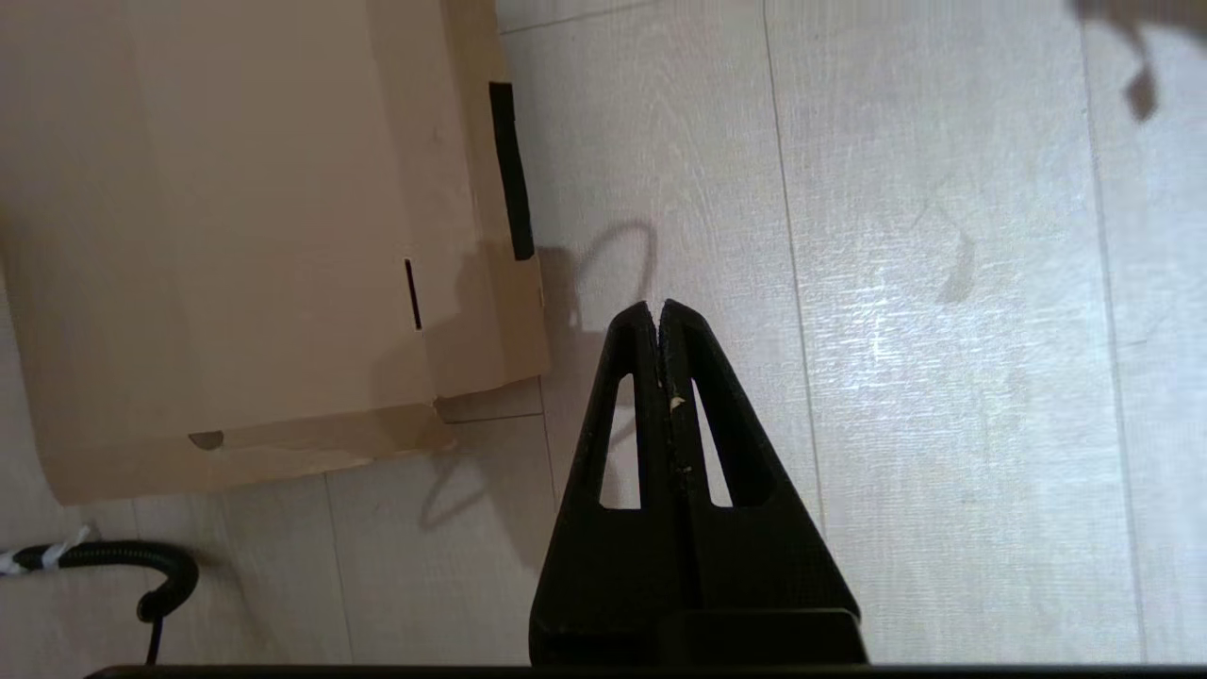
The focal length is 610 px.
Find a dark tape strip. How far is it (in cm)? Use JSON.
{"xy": [510, 171], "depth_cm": 38.1}
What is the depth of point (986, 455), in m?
0.432
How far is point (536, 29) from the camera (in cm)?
46.5
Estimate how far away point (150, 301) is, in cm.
39.0
